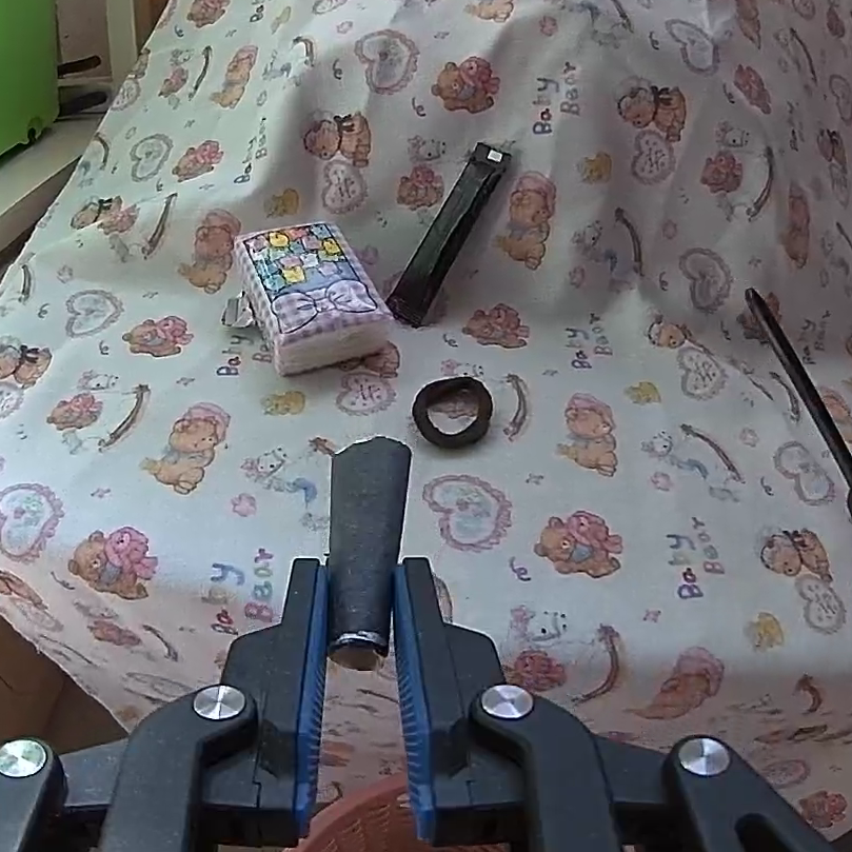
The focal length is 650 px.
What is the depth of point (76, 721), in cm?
54.8
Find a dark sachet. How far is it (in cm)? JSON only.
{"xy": [439, 250], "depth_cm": 31.4}
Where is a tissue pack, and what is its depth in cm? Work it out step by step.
Pixel: (315, 308)
Opposite edges: (253, 313), (367, 272)
Apparent size = √((367 − 253)² + (313 − 272)²) = 121 px
True size ≈ 5.6 cm
Depth = focal length × true size / apparent size = 650 × 5.6 / 121 = 30.1 cm
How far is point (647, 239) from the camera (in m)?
0.32
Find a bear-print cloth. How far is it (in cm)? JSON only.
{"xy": [568, 55], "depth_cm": 27.9}
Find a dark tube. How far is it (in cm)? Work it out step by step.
Pixel: (364, 541)
Opposite edges: (328, 548), (398, 556)
Apparent size = √((398 − 328)² + (556 − 548)²) = 70 px
True size ≈ 1.4 cm
Depth = focal length × true size / apparent size = 650 × 1.4 / 70 = 13.0 cm
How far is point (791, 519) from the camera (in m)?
0.23
